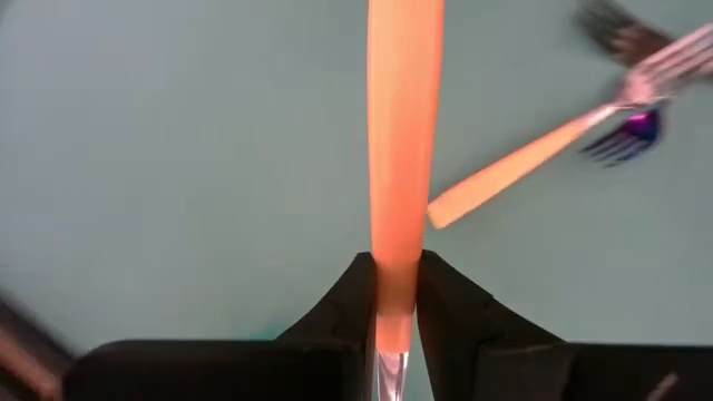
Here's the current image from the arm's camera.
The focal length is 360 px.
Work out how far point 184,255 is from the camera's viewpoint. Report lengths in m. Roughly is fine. 0.29 m.
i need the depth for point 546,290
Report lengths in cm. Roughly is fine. 25 cm.
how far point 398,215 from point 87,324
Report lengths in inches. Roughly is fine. 13 in.
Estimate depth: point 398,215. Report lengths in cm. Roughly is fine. 10 cm.
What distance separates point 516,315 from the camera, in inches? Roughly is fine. 3 in.
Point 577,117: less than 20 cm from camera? No.
